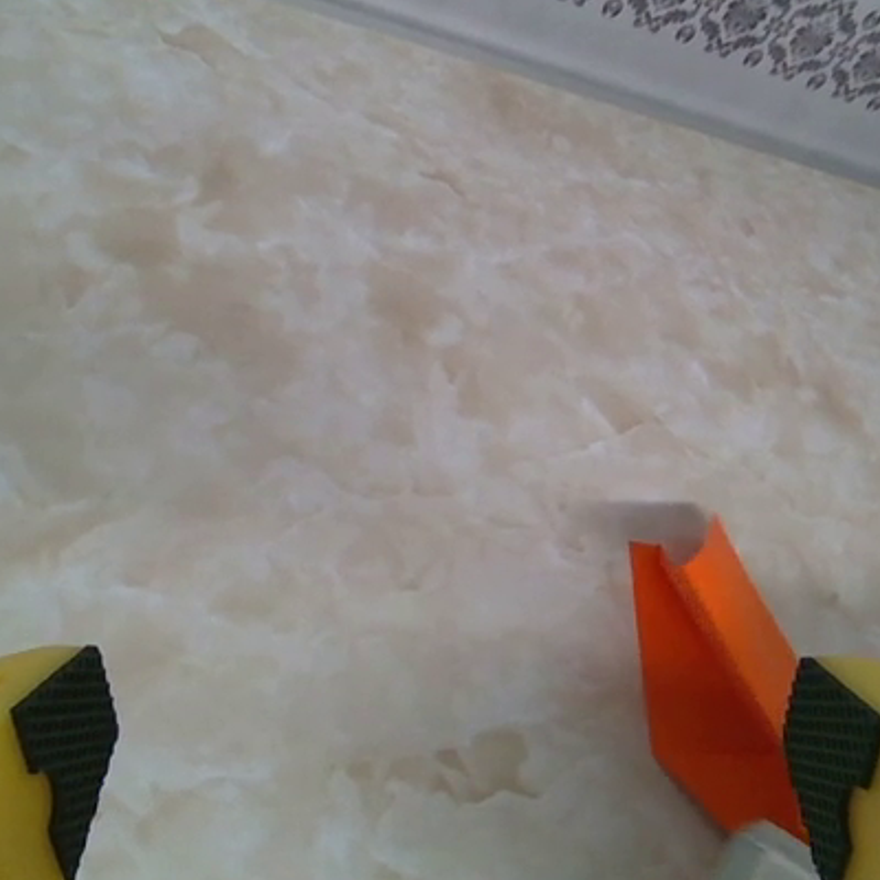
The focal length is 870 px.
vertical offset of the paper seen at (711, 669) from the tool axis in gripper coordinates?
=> Down by 8.1 inches
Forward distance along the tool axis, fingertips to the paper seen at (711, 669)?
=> 8.4 inches
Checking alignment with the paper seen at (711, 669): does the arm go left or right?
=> Right
